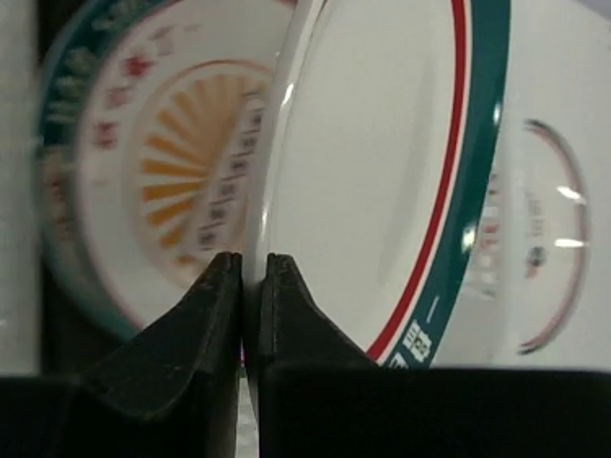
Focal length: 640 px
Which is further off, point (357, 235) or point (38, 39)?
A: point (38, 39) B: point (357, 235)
A: point (38, 39)

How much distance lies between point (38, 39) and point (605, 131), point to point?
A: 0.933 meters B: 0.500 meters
B: 0.500 meters

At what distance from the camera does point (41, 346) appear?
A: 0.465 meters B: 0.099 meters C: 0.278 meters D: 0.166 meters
C: 0.278 meters

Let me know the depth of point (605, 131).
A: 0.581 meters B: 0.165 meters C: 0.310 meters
A: 0.581 meters

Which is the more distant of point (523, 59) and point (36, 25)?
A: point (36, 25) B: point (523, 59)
B: point (523, 59)

